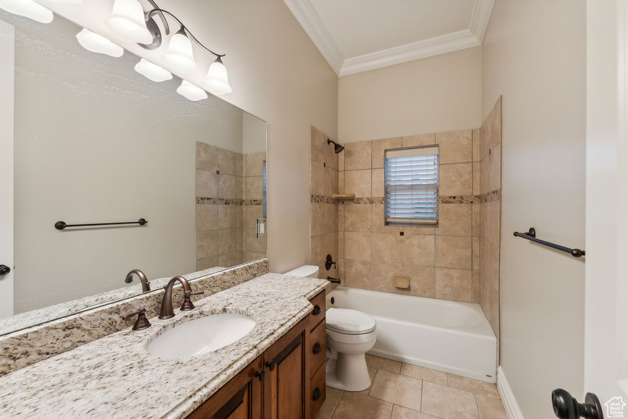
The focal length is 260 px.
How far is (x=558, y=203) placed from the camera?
107 centimetres

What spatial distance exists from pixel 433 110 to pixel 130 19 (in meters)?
2.56

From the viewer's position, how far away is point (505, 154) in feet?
5.70

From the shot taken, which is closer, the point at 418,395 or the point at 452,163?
the point at 418,395

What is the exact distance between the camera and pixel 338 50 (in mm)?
2746

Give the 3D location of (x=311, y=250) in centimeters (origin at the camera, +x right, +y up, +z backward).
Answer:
(-2, -37, -237)

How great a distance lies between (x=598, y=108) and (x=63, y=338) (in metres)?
1.42

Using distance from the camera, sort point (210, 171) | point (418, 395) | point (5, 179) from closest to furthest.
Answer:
point (5, 179) < point (210, 171) < point (418, 395)

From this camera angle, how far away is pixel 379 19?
2.30m

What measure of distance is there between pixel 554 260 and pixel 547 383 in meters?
0.55

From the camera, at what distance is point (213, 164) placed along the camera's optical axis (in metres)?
1.41

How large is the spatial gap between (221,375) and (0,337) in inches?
23.0

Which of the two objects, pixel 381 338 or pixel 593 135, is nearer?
pixel 593 135

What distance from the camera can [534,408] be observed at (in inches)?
50.8

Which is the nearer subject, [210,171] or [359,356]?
[210,171]

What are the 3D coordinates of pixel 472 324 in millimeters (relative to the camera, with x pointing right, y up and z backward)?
(1405, -1020, -2350)

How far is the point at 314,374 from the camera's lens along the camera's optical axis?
1426mm

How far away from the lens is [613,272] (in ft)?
1.42

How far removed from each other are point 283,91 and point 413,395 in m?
2.37

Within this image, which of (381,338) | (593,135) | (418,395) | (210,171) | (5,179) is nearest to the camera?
(593,135)

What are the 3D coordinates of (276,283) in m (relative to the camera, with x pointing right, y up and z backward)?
(-0.22, -0.43, -1.54)

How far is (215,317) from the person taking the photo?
113 centimetres

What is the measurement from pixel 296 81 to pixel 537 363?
2357 millimetres
